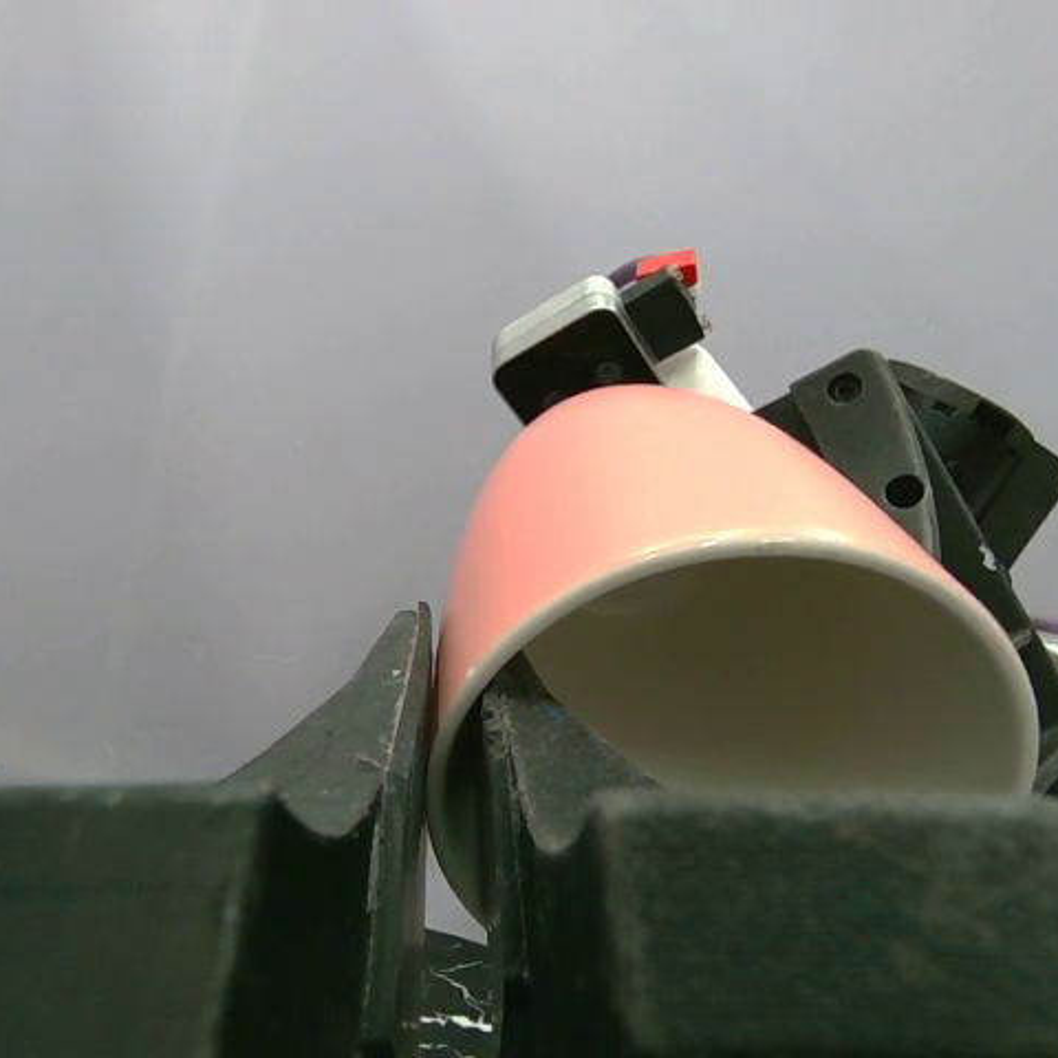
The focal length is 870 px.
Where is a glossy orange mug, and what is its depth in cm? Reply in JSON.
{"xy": [699, 589], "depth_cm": 18.1}
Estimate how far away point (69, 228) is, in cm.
62.3
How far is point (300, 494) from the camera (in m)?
0.632
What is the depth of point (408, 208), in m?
0.574
